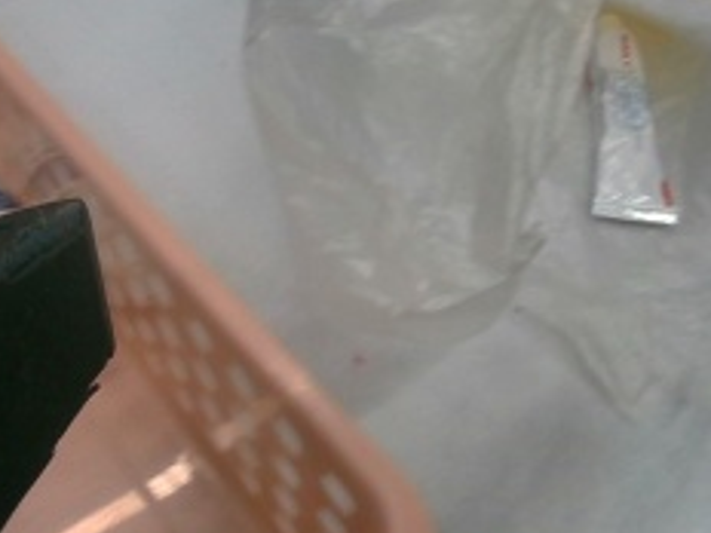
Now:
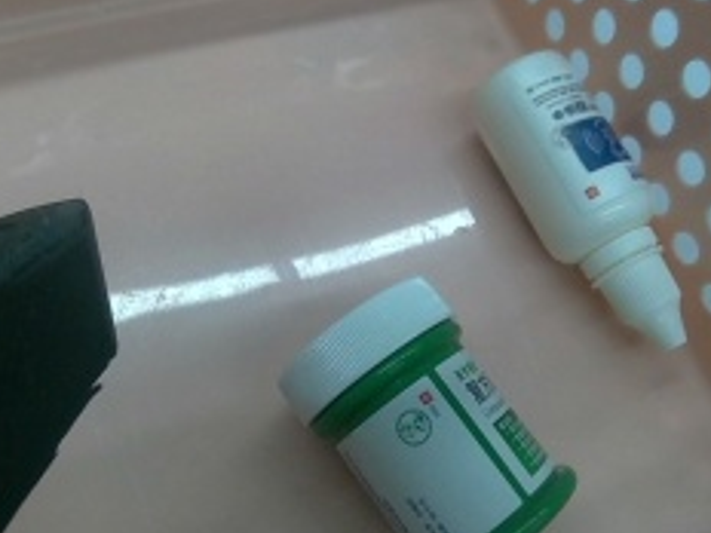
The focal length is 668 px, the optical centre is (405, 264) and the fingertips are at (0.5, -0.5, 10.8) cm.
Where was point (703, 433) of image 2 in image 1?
[139, 401]
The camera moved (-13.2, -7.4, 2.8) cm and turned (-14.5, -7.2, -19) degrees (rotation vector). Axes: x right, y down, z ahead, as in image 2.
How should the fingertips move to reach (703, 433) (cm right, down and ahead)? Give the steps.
In image 1: (139, 401)
Lens distortion: small
Corrected for the turn = (139, 401) rotated by (14.5, 7.2, 19) degrees = (231, 155)
Disparity in x = 231 - 703 = -472 px
Pixels from centre = 231 - 405 = -174 px
Depth = (focal length * move right - pixels from centre * move ahead) / disparity = (668 * (-13.2) - (-174) * 2.8) / (-472) = (-8817.6 - (-487.2)) / (-472) = -8330.4 / (-472) = 17.6 cm
Right of the camera = (x - centre x) * depth / focal length = (703 - 405) * 17.6 / 668 = 7.9 cm
Down from the camera = (y - centre y) * depth / focal length = (433 - 264) * 17.6 / 668 = 4.5 cm
From the fingertips = (right, down, depth) - fingertips = (7.9, 4.5, 17.6) - (0.5, -0.5, 10.8) = (7.4, 5.0, 6.8) cm
Between the fingers? no
